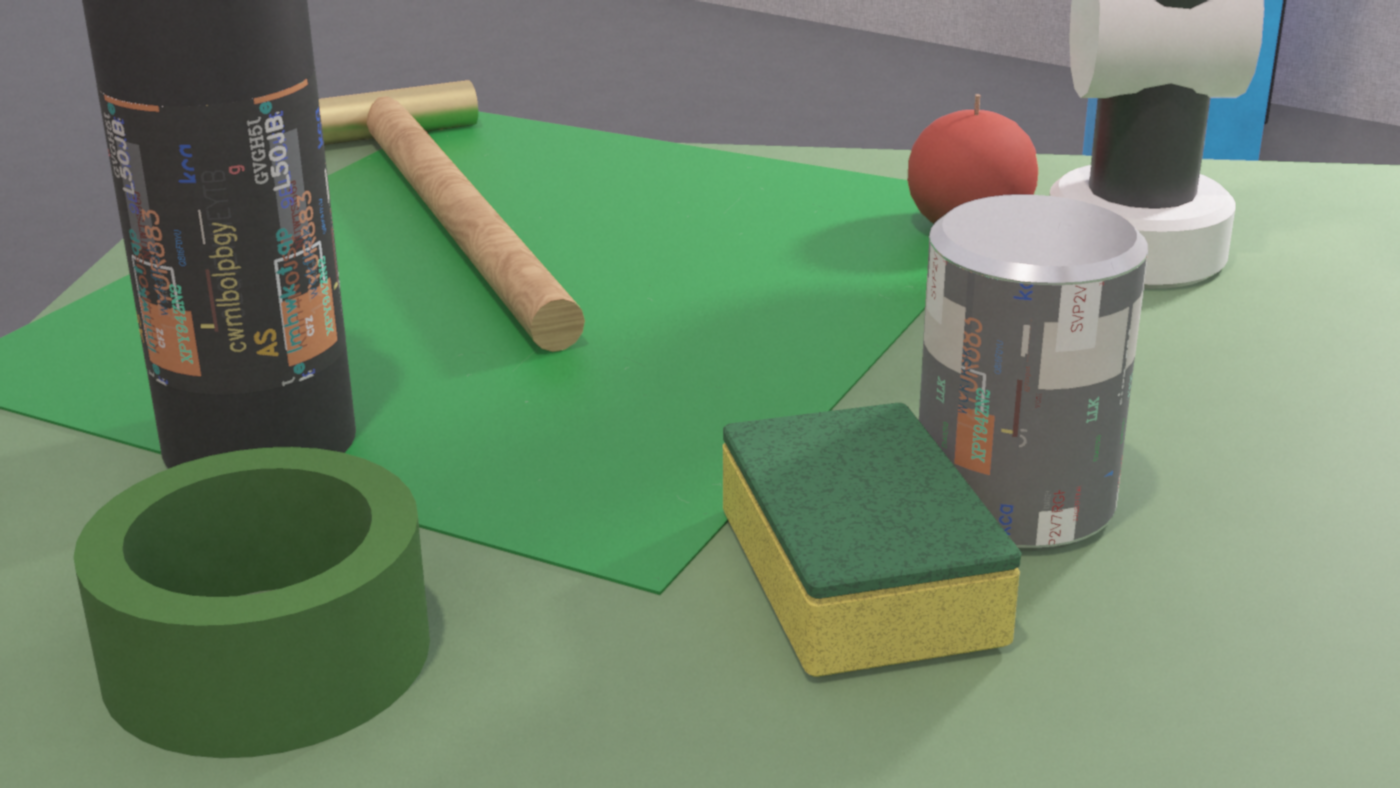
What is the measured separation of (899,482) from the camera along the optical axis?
1.877 feet

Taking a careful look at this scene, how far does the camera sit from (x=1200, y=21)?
0.757 m

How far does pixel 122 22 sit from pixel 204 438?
0.157 metres

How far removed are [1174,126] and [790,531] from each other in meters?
0.351

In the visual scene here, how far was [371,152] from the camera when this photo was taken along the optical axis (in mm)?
990

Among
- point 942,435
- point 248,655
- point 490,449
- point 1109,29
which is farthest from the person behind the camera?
point 1109,29

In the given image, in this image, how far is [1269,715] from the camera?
1.705 feet

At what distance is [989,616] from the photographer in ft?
1.771

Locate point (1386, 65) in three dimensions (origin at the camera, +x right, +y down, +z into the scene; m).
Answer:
(1.277, -0.611, 3.147)

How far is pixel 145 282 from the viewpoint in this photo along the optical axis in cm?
61.4

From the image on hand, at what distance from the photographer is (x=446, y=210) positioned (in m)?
0.849

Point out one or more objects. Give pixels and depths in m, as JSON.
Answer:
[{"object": "hammer", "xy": [457, 197], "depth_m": 0.849}, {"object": "can", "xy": [1033, 358], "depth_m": 0.564}]

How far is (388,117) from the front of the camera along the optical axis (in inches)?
38.00

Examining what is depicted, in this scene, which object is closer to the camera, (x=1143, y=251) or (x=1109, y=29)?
(x=1143, y=251)

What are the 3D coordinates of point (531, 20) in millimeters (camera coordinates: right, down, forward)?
(-387, -858, 3885)

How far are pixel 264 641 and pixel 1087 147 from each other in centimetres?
222.6

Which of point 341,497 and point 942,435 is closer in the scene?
point 341,497

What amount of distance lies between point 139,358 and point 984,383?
1.255 ft
